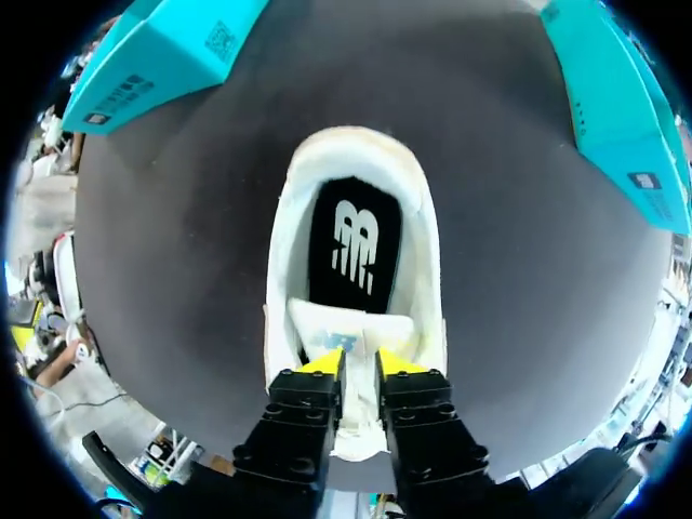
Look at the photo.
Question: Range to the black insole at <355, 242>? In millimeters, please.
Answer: Roughly 146 millimeters

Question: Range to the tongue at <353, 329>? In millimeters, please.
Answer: Roughly 103 millimeters

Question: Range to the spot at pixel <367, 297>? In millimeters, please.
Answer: Roughly 152 millimeters

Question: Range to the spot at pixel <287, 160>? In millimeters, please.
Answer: Roughly 174 millimeters

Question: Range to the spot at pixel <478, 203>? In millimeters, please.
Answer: Roughly 176 millimeters

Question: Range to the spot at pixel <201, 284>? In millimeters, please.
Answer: Roughly 203 millimeters

